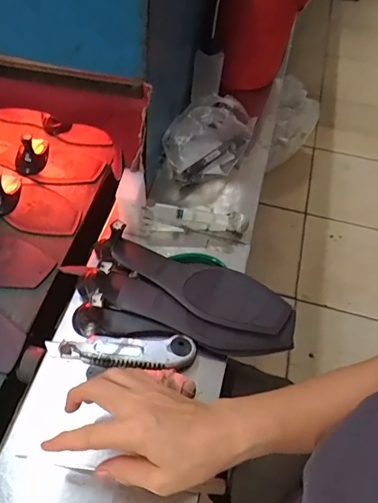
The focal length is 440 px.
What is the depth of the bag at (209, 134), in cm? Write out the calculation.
Opposite edges: (239, 101), (176, 180)
Physical size: about 14.7 cm
Apparent size = sqrt((239 - 176)^2 + (180 - 101)^2) = 101 px
Depth = focal length * physical size / apparent size = 440 * 14.7 / 101 = 64.0 cm
